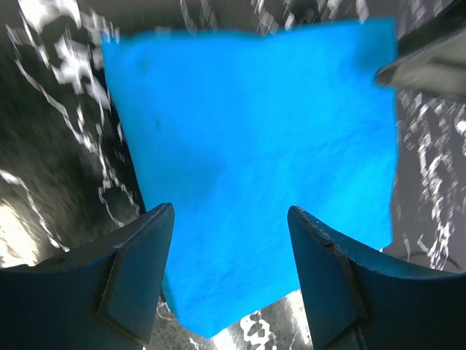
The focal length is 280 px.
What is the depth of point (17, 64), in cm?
15.0
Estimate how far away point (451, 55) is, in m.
0.191
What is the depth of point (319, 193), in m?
0.231
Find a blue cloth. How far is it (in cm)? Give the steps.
Location: (246, 127)
Edge pixels: (248, 34), (264, 306)
Apparent size = sqrt((264 - 248)^2 + (306 - 34)^2) = 272 px
Physical size: about 19.7 cm
Depth = focal length * physical size / apparent size = 280 * 19.7 / 272 = 20.3 cm
